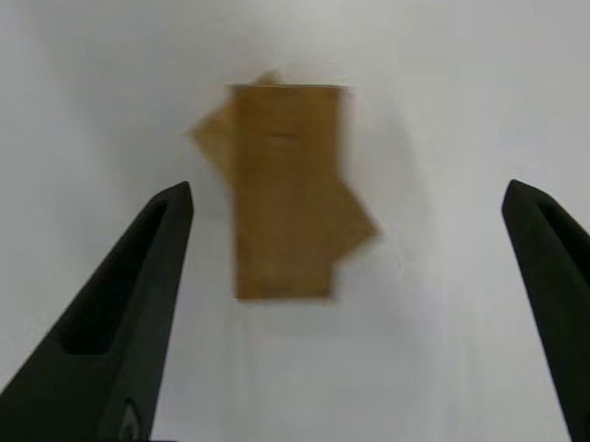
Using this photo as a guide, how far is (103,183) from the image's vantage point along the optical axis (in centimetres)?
19.5

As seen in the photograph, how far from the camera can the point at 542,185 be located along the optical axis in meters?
0.212

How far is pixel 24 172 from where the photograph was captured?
0.191 meters

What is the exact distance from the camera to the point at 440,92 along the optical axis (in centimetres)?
19.8

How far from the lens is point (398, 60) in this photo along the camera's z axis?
0.194 metres

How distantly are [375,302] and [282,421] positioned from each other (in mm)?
70

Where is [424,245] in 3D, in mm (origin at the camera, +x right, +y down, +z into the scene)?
(55, 10, 214)

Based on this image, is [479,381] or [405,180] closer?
[405,180]

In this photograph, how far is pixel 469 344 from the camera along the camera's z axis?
228mm

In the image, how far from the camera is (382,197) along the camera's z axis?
207 mm

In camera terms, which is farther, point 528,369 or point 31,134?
point 528,369

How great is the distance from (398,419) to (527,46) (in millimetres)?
173

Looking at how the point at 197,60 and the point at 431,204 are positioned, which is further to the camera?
the point at 431,204

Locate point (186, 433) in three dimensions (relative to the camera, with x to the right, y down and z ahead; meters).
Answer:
(-0.049, 0.096, 0.226)

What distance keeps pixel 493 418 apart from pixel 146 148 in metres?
0.202

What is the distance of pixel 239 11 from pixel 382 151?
7.7 cm

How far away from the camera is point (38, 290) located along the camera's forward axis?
0.203m

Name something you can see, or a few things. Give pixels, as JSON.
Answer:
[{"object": "rectangular building blocks", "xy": [284, 190]}]
